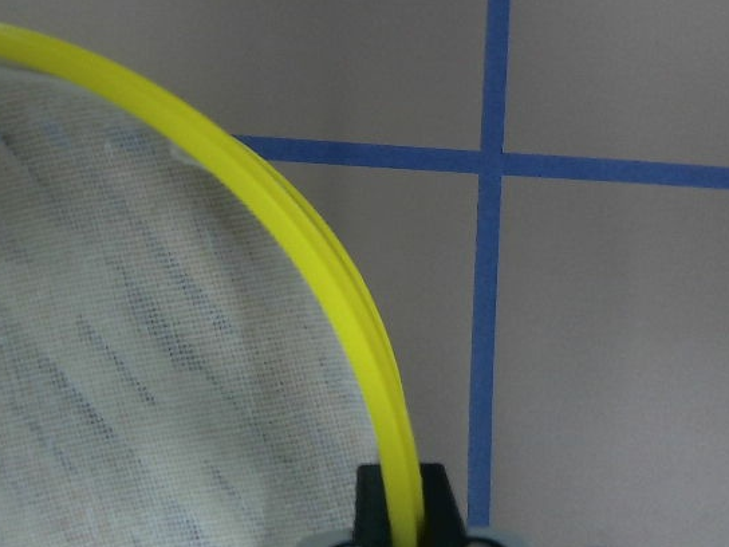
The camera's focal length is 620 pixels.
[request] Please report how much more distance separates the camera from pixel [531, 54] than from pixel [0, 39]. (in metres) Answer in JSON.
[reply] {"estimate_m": 0.141}
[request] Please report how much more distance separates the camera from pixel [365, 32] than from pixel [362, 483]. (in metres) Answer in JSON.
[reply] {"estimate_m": 0.120}
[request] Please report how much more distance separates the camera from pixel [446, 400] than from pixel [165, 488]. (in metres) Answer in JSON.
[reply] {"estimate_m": 0.092}
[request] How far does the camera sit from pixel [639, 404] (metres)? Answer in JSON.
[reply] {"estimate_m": 0.271}
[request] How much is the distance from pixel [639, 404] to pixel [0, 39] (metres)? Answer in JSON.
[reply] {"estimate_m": 0.265}
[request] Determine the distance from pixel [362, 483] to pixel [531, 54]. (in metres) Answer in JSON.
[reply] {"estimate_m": 0.204}
